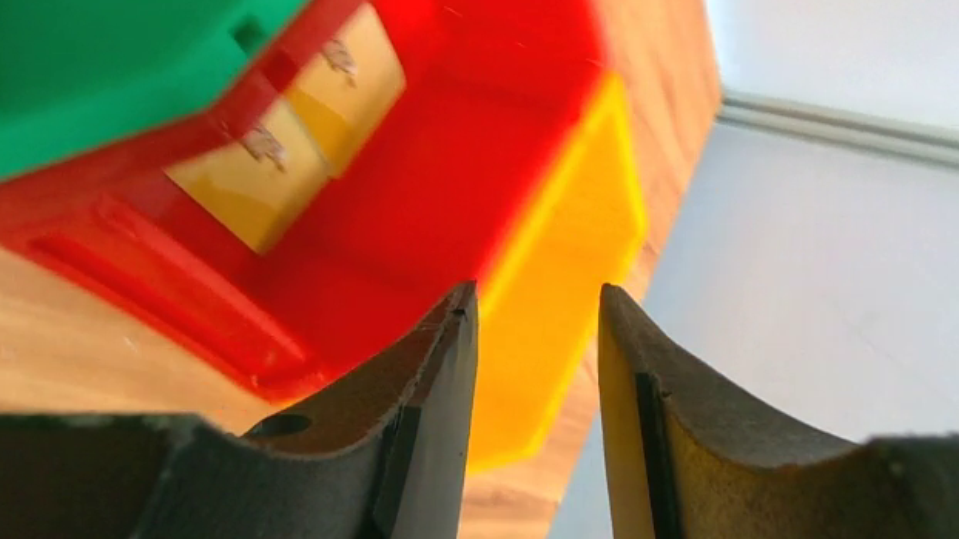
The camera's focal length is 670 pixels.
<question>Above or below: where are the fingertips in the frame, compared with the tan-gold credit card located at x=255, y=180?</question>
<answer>below</answer>
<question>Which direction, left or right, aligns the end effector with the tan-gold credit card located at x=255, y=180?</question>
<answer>left</answer>
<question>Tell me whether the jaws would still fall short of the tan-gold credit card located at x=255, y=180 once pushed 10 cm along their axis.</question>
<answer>no</answer>
